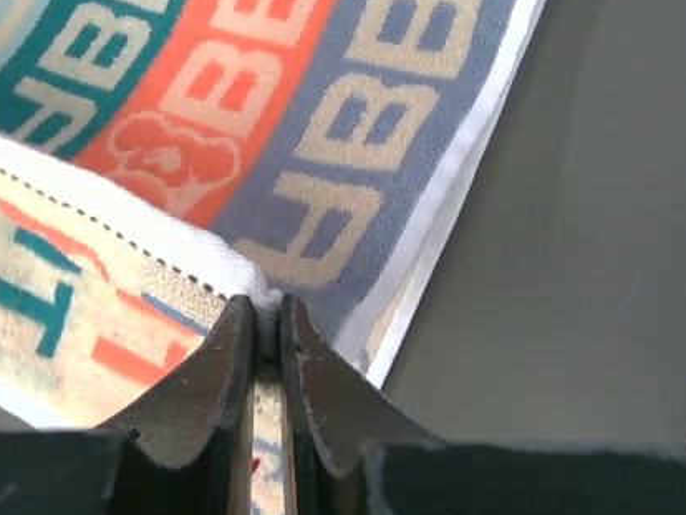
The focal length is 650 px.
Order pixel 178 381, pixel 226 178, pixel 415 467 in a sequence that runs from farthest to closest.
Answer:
1. pixel 226 178
2. pixel 178 381
3. pixel 415 467

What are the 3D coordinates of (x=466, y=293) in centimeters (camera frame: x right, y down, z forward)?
(4.3, 1.3, 23.4)

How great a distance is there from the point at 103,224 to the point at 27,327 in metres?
0.142

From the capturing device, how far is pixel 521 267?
229 mm

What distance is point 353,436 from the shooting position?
7.7 centimetres

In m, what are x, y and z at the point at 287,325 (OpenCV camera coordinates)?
(-0.011, 0.013, 0.124)

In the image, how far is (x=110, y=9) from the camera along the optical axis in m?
0.256

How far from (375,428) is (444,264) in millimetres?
160

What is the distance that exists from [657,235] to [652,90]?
47mm

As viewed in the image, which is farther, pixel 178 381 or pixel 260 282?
pixel 260 282

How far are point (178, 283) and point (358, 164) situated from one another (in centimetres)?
9.1

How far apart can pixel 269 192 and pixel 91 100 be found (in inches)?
3.45

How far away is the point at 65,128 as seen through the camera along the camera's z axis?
0.249 metres

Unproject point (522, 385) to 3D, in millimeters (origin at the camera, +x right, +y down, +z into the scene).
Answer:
(61, 43, 231)

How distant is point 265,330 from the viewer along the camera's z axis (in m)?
0.120

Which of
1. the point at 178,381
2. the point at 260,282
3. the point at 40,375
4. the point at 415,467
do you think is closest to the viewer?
the point at 415,467

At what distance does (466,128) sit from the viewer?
0.220 m

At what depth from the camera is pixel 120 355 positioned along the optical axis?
26.6 centimetres

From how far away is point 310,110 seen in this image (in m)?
0.235

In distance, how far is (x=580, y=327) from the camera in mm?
225

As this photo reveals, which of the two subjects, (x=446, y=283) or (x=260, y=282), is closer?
(x=260, y=282)

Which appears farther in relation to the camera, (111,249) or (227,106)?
(227,106)

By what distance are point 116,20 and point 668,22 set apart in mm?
203
